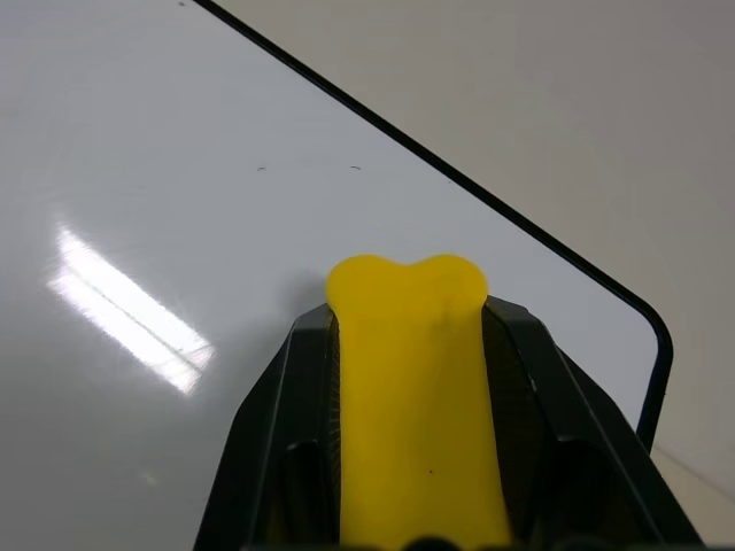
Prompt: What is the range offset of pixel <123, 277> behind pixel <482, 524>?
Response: ~1.3 inches

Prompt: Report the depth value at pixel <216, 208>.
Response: ~4.6 inches

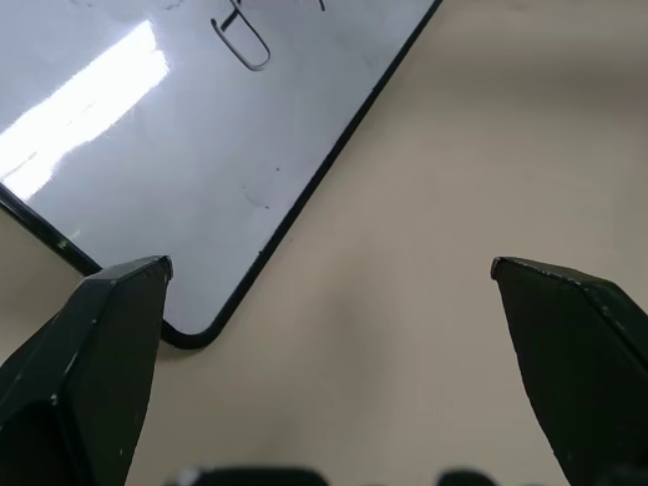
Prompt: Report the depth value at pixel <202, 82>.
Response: ~7.7 inches

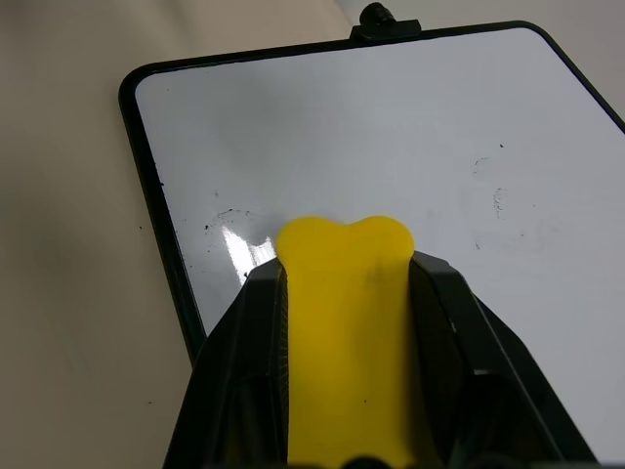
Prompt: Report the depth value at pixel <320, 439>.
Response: ~3.0 inches

